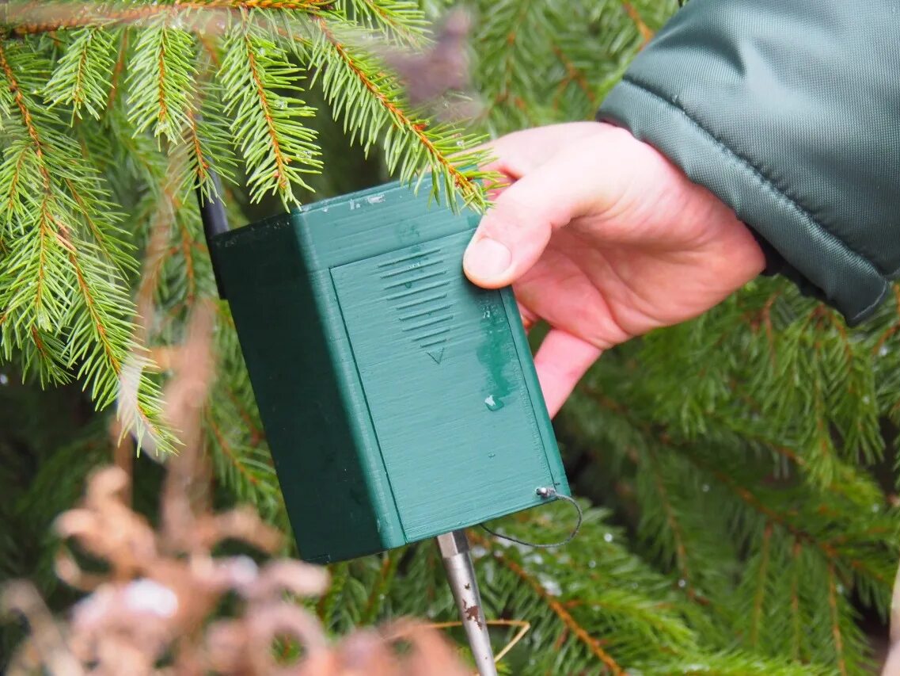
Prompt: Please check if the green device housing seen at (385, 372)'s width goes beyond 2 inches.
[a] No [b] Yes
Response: [b] Yes

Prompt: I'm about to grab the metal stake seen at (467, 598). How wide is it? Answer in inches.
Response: 0.3 inches

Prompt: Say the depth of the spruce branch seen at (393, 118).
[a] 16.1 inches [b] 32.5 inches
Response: [a] 16.1 inches

